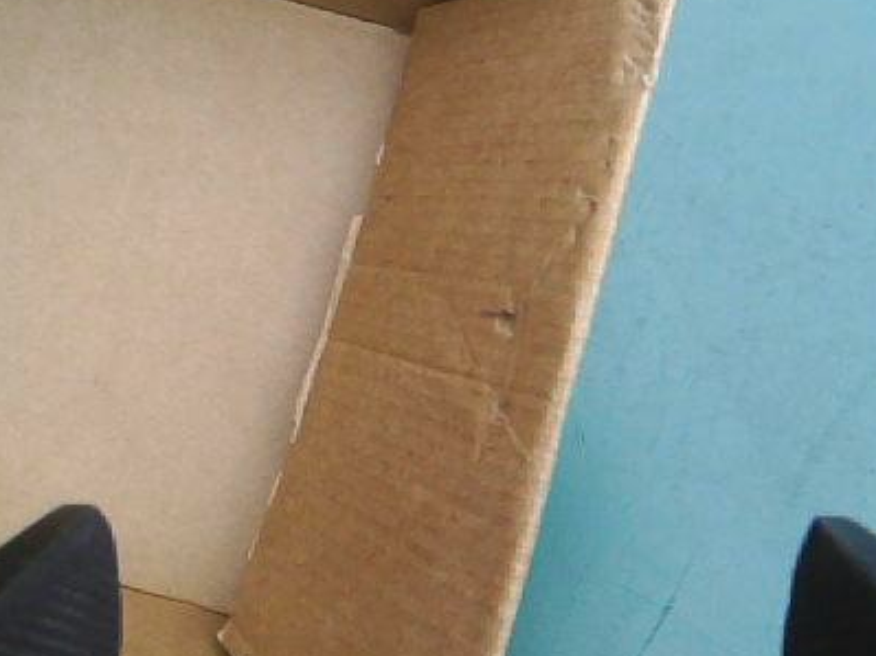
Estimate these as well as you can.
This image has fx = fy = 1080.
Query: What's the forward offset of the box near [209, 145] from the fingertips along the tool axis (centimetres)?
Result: Estimated 21.0 centimetres.
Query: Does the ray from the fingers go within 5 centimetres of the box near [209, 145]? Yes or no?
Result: no
